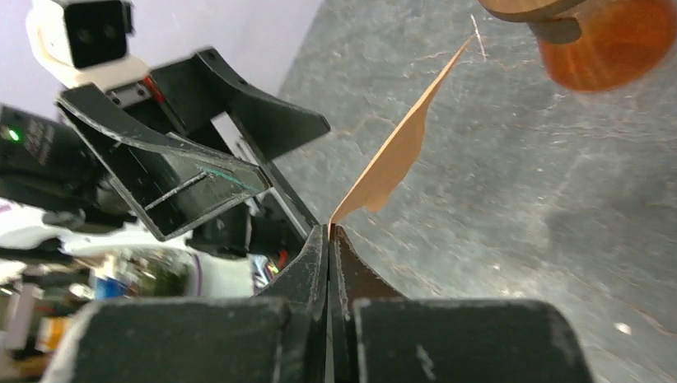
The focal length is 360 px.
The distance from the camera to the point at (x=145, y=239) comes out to 48 cm.
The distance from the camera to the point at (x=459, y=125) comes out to 39 cm.
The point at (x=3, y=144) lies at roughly 23 cm from the camera.
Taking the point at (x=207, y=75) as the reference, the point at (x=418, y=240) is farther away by 13 cm.
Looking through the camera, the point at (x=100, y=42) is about 23 cm away.
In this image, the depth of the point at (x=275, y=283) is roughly 9 cm.
